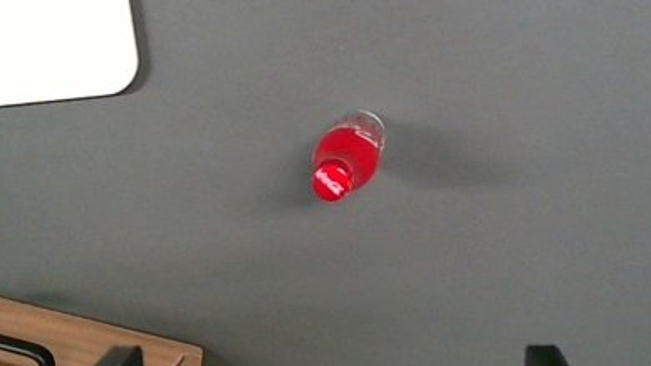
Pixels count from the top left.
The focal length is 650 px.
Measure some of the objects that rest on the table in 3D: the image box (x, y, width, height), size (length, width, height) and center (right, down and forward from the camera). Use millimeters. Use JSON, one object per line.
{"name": "red bottle", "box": [312, 111, 72, 90], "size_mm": [48, 43, 176], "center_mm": [23, -30, 538]}

